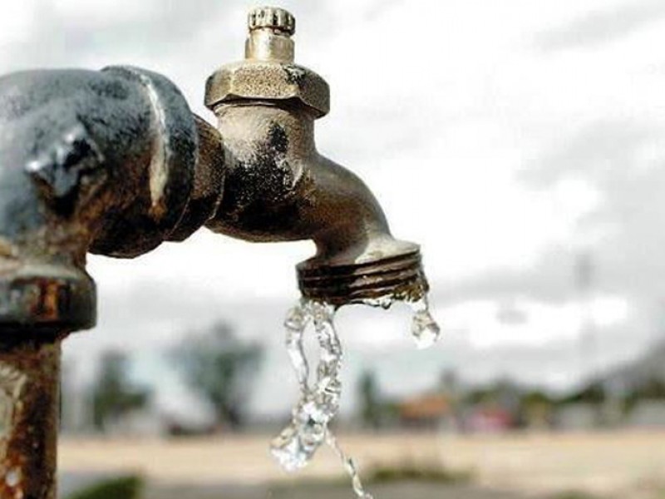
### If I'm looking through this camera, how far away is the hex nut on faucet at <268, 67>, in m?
Around 0.424 m.

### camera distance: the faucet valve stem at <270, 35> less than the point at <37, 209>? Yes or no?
No

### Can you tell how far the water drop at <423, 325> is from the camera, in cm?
45.7 cm.

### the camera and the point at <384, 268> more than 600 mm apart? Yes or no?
No

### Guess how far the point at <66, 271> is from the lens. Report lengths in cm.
Somewhere near 34.3 cm.

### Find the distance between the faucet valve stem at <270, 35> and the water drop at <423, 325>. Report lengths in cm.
That's roughly 7.6 cm.

